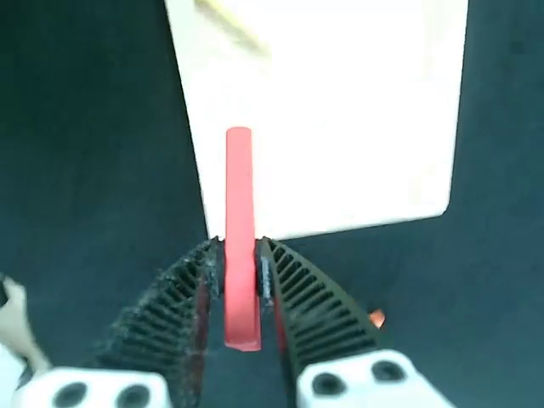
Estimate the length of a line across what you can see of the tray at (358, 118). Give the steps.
Physical span ≈ 13.0 cm
Edge pixels: (189, 119), (456, 119)
Span in pixels = 456 - 189 = 267 px
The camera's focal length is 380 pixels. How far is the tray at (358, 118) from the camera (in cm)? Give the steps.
Depth = focal length · physical span / span in pixels = 380 · 13.0 / 267 = 18.5 cm
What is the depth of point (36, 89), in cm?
16.3
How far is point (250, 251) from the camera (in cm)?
13.2
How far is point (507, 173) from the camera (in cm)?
20.9
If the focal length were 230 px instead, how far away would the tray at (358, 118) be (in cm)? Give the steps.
Depth = focal length · physical span / span in pixels = 230 · 13.0 / 267 = 11.2 cm
